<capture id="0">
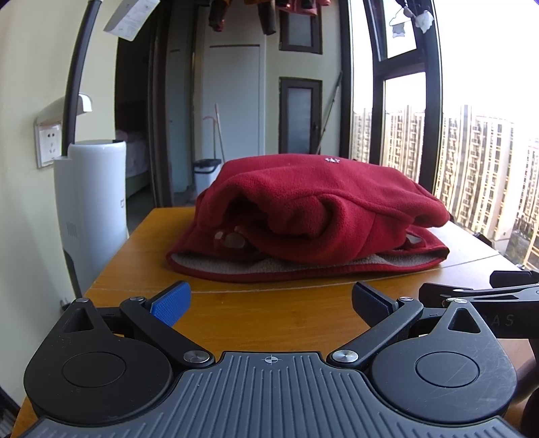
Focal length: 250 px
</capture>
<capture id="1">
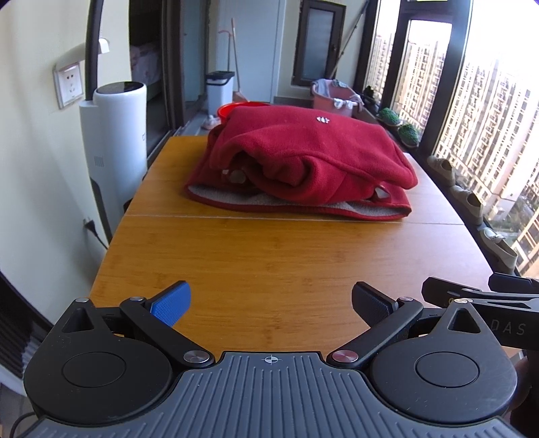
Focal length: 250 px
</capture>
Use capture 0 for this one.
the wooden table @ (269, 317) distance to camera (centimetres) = 21
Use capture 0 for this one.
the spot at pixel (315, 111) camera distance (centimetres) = 234
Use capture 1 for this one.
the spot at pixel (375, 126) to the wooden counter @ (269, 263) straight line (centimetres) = 31
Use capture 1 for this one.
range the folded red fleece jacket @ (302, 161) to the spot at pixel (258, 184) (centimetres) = 8
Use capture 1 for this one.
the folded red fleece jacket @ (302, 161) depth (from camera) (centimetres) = 30
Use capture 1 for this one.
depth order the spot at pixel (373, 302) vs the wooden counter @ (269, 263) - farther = wooden counter @ (269, 263)
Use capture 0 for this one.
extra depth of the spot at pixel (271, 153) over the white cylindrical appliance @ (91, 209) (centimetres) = 216
